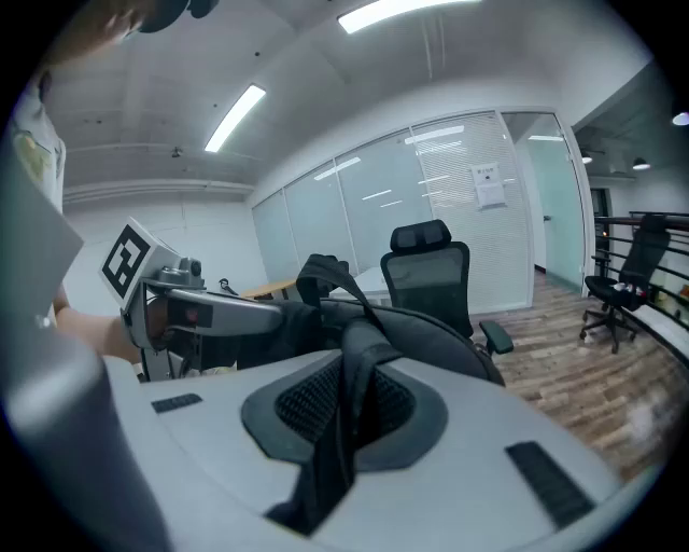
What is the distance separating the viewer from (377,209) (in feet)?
6.290

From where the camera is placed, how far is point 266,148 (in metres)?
2.443

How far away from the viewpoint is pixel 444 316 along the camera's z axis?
820mm

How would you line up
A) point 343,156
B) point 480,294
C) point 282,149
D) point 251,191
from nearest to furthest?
point 480,294
point 343,156
point 282,149
point 251,191

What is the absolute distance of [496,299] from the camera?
147.0 centimetres

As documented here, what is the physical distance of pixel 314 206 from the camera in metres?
2.328

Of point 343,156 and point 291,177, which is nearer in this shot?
point 343,156

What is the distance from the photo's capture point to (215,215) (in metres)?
2.523

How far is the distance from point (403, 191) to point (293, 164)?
73.36 inches

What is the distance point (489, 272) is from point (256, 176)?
414.1 centimetres

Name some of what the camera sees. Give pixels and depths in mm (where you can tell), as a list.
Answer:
- notice (489, 184): 1244 mm
- bag (430, 334)
- chair (430, 275): 886 mm
- glass wall (355, 216)

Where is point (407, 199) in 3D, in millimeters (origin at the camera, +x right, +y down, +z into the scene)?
(688, -836, 1721)

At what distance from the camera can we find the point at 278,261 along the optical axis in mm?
2978

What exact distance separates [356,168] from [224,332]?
2.288 meters

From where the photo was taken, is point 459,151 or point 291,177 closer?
point 459,151

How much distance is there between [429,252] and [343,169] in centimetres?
176.4

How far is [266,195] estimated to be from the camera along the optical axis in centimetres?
274.9

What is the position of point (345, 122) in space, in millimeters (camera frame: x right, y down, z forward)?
(-39, -2109, 1800)
